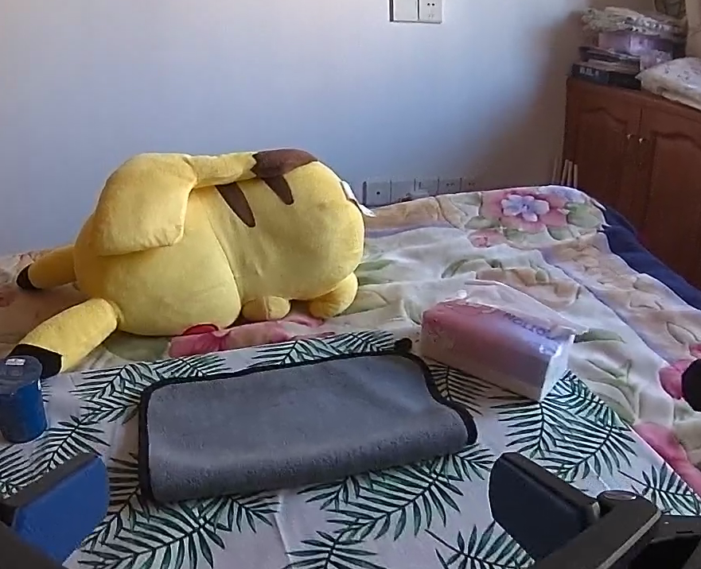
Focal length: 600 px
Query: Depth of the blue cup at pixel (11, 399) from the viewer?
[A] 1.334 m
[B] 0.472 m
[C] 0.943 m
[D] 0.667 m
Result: B
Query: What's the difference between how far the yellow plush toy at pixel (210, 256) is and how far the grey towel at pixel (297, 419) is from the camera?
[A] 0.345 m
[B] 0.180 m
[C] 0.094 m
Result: B
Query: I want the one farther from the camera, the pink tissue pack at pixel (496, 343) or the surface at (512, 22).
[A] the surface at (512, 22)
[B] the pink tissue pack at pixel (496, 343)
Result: A
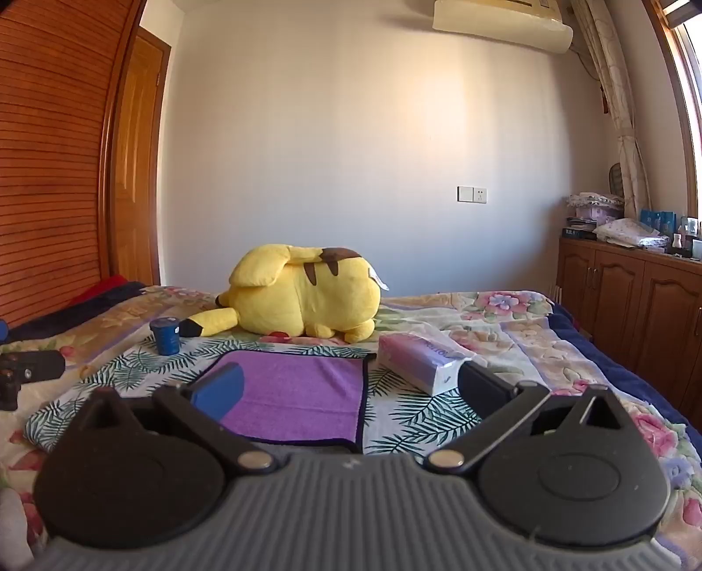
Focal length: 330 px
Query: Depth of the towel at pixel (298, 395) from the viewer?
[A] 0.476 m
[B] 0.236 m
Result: A
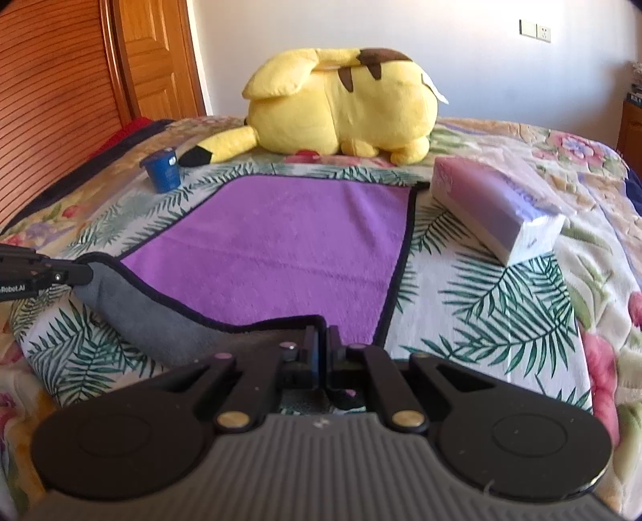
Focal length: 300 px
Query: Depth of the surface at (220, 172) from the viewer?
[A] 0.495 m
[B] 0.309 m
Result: A
